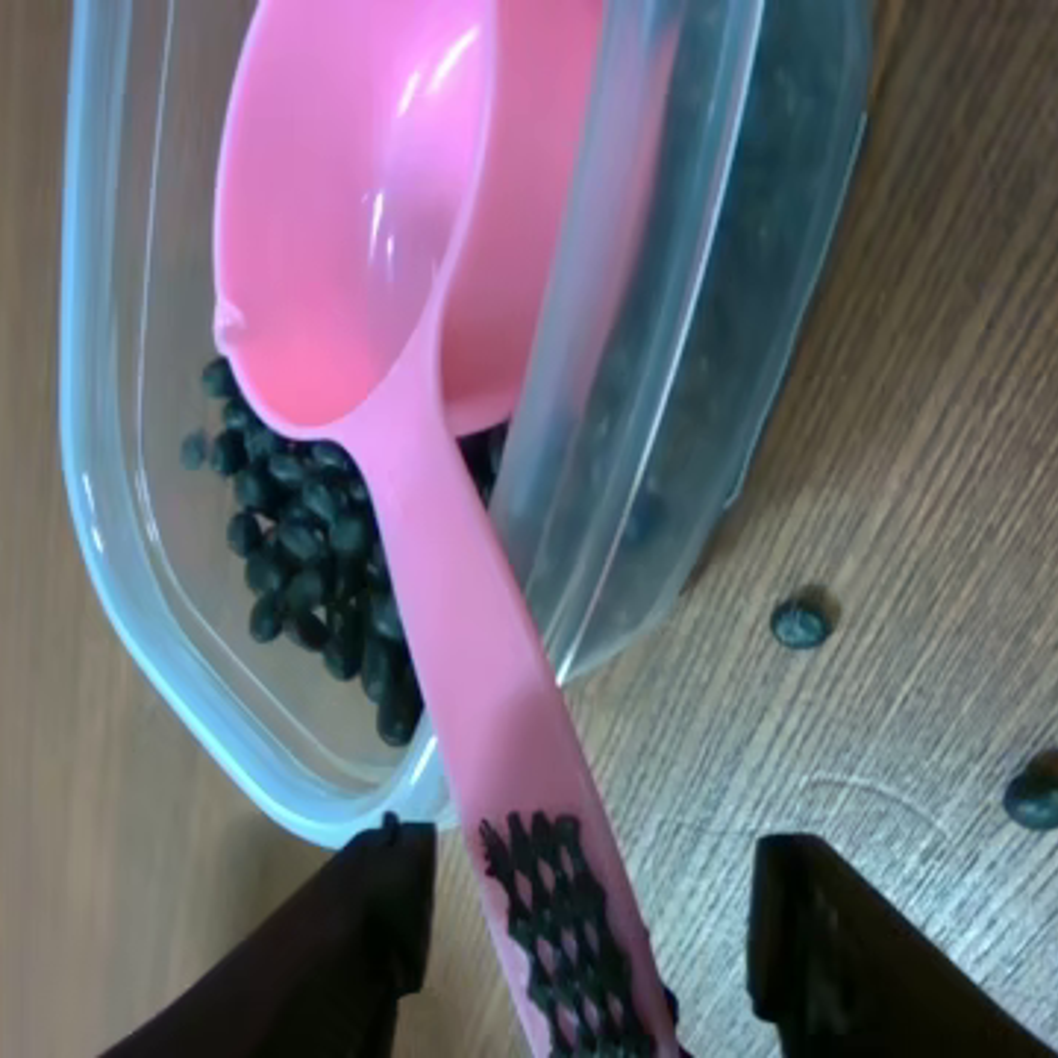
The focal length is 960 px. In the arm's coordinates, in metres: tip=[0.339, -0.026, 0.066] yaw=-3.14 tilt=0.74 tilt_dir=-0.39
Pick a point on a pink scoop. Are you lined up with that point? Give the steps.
Pink scoop: at (404, 127)
Spot straight below the gripper: (590, 877)
Gap right in the image ≈ -0.070 m
Gap up in the image ≈ 0.087 m
Image right, in the arm's axes = (cos(yaw), sin(yaw)) = (cos(-3.14), sin(-3.14)) = (-1.000, -0.002)
Image up, in the arm's axes = (-sin(yaw), cos(yaw)) = (0.002, -1.000)
Move = gap right × image right + gap up × image up = -0.070 × (-1.000, -0.002) + 0.087 × (0.002, -1.000) = (0.070, -0.087) m
Target = tip + move = (0.339, -0.026) + (0.070, -0.087) = (0.409, -0.113) m
Distance to move = √(0.070² + (-0.087)²) = 0.112 m
Lined up (within 0.02 m)? 0.112 ≥ 0.02, so no
